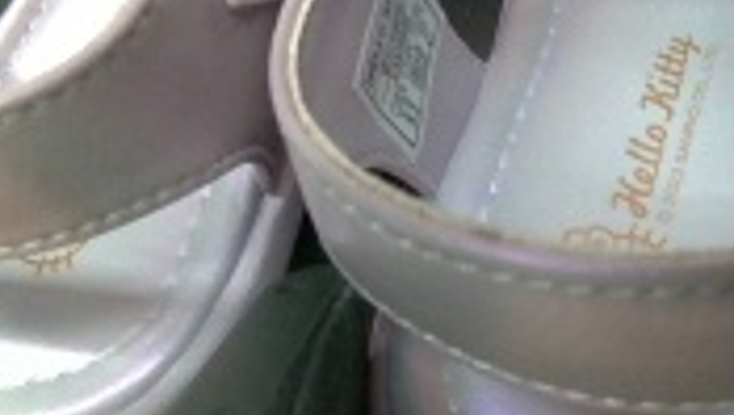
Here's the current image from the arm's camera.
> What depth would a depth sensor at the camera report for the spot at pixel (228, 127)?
approximately 8.1 cm
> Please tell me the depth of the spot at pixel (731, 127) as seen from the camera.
approximately 9.1 cm
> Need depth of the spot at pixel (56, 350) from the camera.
approximately 9.5 cm
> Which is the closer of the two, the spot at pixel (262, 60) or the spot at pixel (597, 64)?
the spot at pixel (262, 60)
